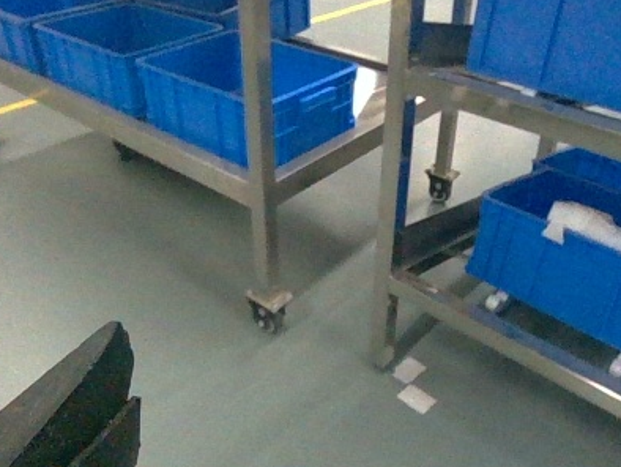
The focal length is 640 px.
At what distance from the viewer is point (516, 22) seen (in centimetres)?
92.6

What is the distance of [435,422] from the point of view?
129.4 cm

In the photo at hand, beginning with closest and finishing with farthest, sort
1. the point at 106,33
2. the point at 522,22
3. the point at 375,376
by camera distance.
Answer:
the point at 522,22
the point at 375,376
the point at 106,33

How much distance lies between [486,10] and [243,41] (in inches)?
16.78

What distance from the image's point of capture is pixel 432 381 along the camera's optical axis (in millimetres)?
1381

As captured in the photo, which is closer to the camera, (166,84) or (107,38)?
(166,84)

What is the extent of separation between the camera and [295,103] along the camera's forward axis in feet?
4.292

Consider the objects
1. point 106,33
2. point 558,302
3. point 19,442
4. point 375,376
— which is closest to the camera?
point 19,442

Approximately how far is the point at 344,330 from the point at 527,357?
525mm

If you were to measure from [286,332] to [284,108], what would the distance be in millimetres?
535

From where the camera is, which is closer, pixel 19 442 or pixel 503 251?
pixel 19 442

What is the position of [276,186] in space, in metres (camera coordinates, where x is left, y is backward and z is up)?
(0.068, -1.307, 0.096)

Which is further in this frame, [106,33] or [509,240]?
[106,33]

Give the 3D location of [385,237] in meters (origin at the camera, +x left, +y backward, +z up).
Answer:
(-0.141, -1.194, -0.007)

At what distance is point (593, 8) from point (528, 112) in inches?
6.51

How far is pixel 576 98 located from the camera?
35.46 inches

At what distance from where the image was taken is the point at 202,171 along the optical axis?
1.417 m

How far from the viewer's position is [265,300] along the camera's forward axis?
4.753ft

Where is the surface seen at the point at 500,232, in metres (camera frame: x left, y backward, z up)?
(-0.354, -1.173, 0.002)

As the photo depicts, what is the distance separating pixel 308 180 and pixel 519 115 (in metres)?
0.565

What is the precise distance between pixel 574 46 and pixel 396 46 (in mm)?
271

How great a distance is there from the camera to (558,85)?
0.910 m

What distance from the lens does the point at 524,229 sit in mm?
1136
